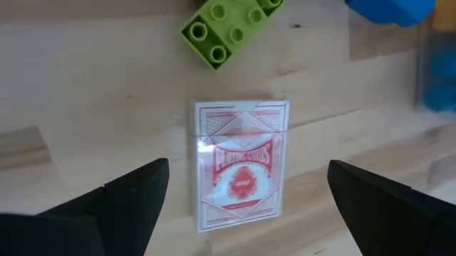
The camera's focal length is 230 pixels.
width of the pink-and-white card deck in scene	7.3 centimetres
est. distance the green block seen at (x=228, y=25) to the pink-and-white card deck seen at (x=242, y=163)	9.9 centimetres
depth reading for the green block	13.5 centimetres
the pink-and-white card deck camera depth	17.9 centimetres
